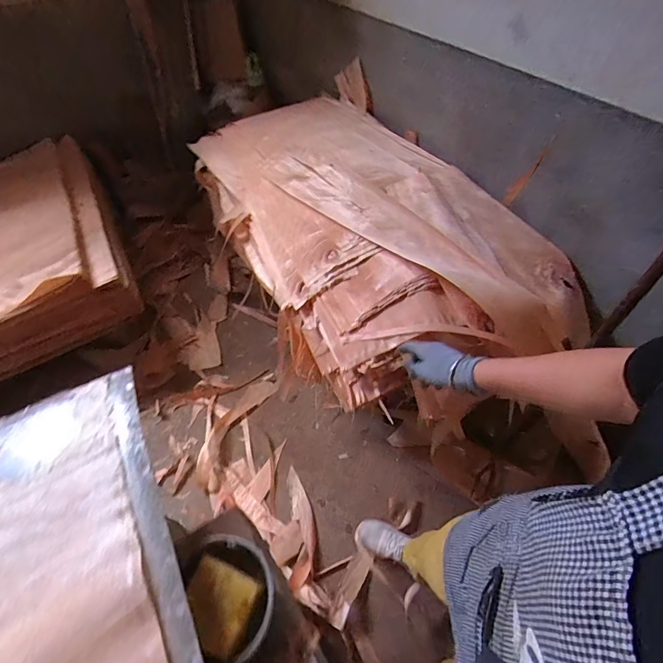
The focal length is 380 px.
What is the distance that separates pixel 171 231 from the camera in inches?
91.14

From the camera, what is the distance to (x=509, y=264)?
0.976 meters

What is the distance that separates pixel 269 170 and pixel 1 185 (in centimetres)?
151.2

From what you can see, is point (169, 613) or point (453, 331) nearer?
point (169, 613)

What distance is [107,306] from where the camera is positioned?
156.4 centimetres

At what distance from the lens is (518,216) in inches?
41.71

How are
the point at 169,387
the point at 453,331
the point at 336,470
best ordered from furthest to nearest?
the point at 169,387, the point at 336,470, the point at 453,331

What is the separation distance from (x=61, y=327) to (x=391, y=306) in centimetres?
135.2

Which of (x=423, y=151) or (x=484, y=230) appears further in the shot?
(x=423, y=151)

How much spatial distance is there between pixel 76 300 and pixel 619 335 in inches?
68.97

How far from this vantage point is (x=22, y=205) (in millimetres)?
1770

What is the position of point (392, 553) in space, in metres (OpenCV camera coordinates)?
(0.185, 0.668, 1.154)

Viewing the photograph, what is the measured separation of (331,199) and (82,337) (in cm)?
119.8

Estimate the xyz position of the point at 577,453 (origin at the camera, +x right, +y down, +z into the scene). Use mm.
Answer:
(701, 348, 1089)

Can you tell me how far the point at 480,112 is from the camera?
1072mm

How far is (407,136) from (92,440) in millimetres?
1370

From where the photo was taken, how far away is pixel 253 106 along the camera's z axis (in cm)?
225.8

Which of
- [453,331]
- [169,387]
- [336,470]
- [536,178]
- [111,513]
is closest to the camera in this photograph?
[111,513]

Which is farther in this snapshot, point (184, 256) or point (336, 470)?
point (184, 256)

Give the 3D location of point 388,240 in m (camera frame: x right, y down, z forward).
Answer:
(0.151, -0.239, 1.007)

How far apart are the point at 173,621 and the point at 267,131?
4.474 feet

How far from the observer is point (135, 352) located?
68.27 inches

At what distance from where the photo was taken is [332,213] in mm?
1095
